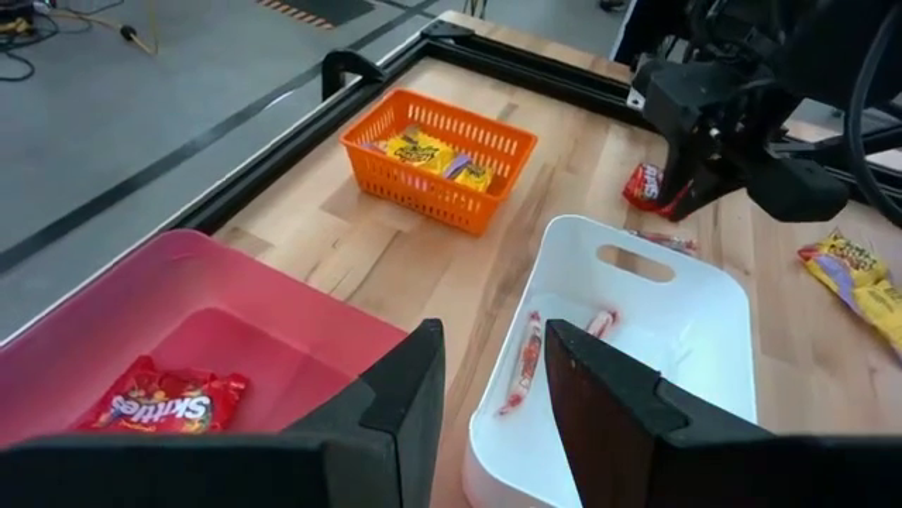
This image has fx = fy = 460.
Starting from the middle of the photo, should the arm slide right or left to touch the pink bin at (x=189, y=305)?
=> left
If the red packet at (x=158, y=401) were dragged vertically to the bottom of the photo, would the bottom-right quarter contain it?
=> no
